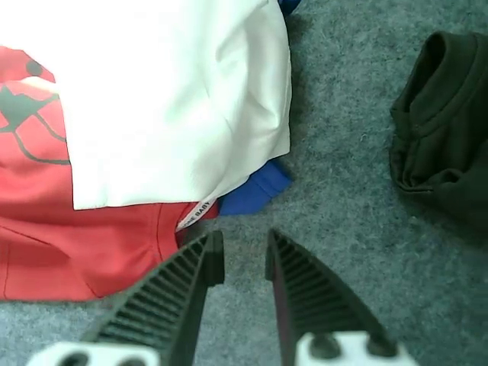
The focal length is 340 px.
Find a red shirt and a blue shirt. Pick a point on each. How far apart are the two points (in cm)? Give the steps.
Red shirt: at (77, 244), depth ≈ 22.4 cm
Blue shirt: at (255, 191), depth ≈ 23.3 cm
Gap across the image ≈ 12.1 cm
Depth gap = 23.3 - 22.4 = 0.9 cm
Straight-line distance = √(gap across the image² + depth gap²) = √(12.1² + 0.9²) = 12.1 cm
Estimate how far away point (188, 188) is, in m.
0.170
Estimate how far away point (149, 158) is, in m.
0.173
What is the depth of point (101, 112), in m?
0.182
